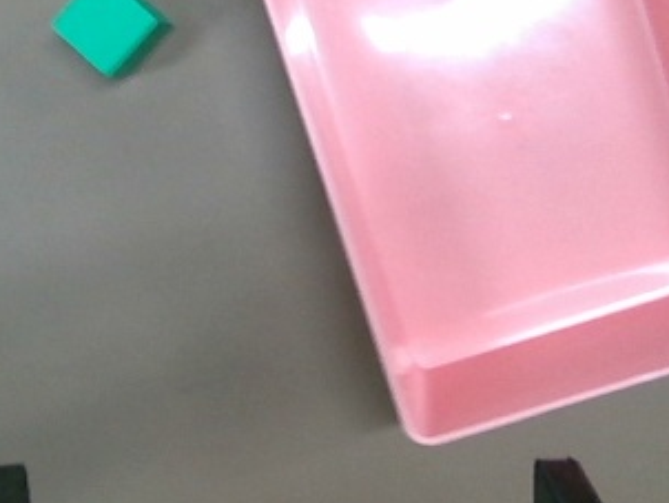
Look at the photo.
1. Let me check the distance from the surface at (592, 293) to the pink tray at (512, 127). In centimetres, please.
12.8 centimeters
2. How far is the surface at (362, 85) to the surface at (404, 240) (centimetres)?
11.0 centimeters
3. Depth of the surface at (404, 240) from the viewer (centimetres)?
59.4 centimeters
4. Work out how far the surface at (207, 122) is from the camera's viewpoint. In centimetres, please.
58.4 centimeters
5. Give the depth of the surface at (430, 23) relative to the camera. In centimetres, please.
56.2 centimeters
6. What's the camera depth reading for the pink tray at (512, 127) (centimetres)?
57.4 centimeters
7. How far would I have to move to get from the surface at (207, 122) to the surface at (204, 309) in a straight line (centimetres)?
13.1 centimeters
8. How far is the surface at (592, 293) from me, looking through this camera (centimetres)?
59.5 centimeters
